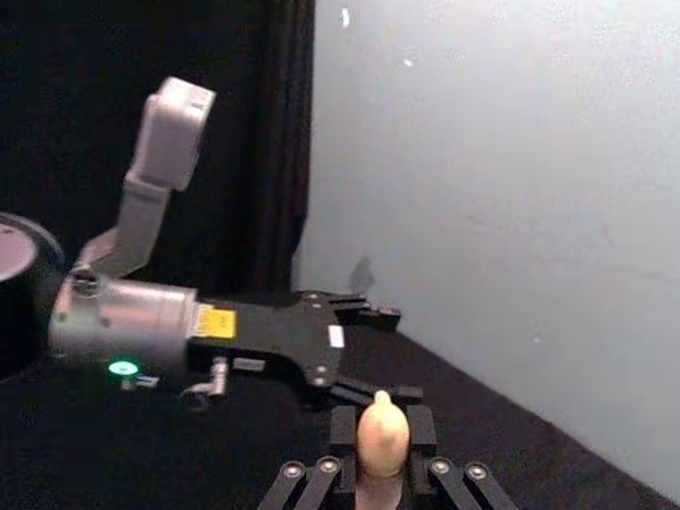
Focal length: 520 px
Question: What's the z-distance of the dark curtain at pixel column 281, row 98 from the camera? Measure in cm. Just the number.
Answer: 91.3

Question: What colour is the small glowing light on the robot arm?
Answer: Green

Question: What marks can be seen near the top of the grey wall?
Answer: Small white spots

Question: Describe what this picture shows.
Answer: A gripper at the bottom of the view holds a pale, rounded object with a narrow tip, while another robot arm with a black gripper reaches in from the left in front of black fabric and a light grey wall.

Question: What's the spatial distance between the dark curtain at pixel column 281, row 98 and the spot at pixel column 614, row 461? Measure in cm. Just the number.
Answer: 73.3

